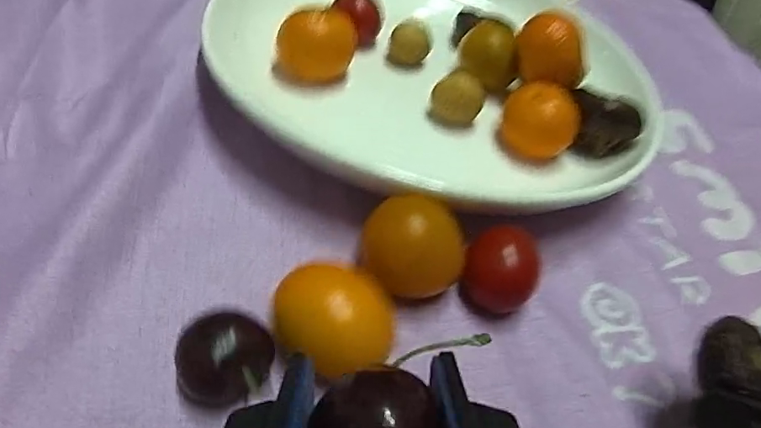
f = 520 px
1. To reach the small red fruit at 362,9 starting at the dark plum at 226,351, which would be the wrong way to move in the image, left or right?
left
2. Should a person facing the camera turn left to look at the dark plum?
no
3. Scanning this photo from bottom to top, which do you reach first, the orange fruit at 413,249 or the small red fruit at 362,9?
the orange fruit
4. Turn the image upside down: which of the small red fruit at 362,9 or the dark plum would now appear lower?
the small red fruit
